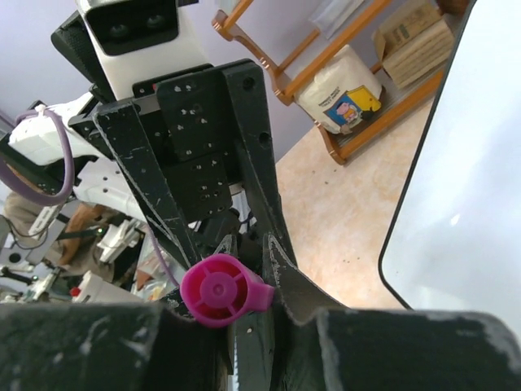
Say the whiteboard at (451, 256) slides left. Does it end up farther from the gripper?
no
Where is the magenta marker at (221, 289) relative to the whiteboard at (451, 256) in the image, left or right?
left
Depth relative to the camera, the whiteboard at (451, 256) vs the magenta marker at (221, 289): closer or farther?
farther
